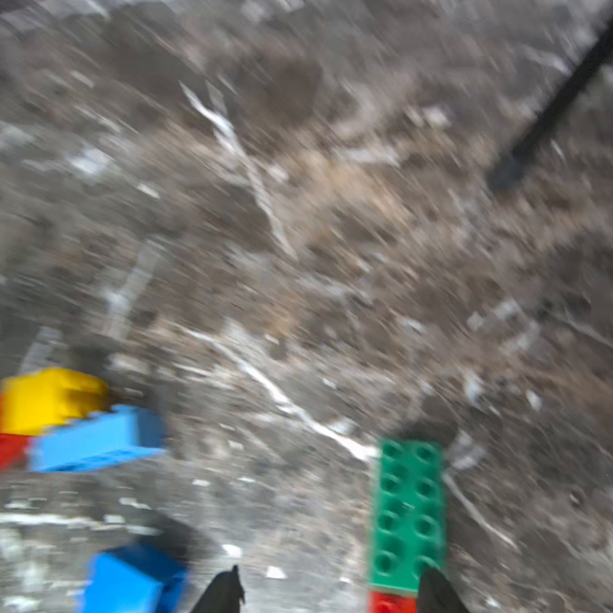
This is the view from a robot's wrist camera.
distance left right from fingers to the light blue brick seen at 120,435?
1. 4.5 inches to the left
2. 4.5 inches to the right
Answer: 1.
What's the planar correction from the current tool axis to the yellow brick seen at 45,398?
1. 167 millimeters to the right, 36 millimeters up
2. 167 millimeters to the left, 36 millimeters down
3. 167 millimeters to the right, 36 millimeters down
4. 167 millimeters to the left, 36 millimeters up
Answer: 2.
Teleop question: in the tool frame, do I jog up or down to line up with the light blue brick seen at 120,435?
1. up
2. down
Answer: 2.
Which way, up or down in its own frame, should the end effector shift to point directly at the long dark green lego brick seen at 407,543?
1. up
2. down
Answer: 2.
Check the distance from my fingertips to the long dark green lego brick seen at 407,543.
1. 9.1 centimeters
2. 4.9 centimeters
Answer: 1.
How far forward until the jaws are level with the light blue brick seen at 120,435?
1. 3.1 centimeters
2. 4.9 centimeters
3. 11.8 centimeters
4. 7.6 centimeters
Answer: 3.
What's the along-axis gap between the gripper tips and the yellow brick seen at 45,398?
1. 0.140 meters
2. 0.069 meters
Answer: 1.
